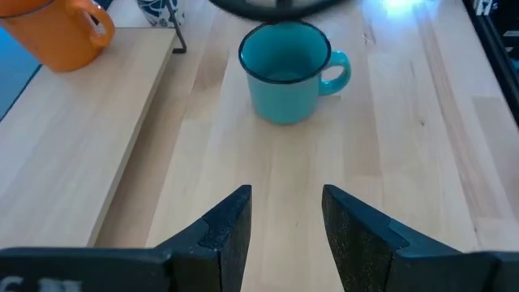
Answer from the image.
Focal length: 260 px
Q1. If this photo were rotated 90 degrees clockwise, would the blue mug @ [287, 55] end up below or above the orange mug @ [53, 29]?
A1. below

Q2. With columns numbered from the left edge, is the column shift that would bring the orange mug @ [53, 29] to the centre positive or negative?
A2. positive

